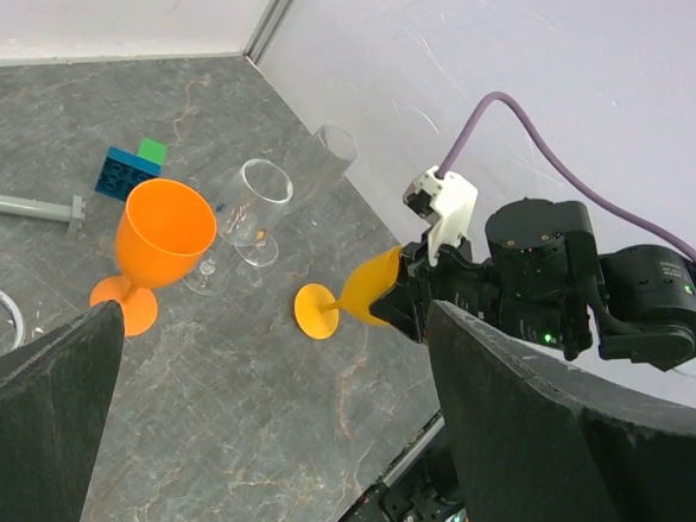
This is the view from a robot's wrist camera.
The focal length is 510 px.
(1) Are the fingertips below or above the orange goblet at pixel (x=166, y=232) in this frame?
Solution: Below
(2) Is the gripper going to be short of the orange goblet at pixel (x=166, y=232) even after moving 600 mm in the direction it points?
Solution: Nope
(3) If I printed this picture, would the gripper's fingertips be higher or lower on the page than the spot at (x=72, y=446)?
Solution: Higher
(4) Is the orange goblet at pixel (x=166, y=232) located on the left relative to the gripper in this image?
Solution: Yep
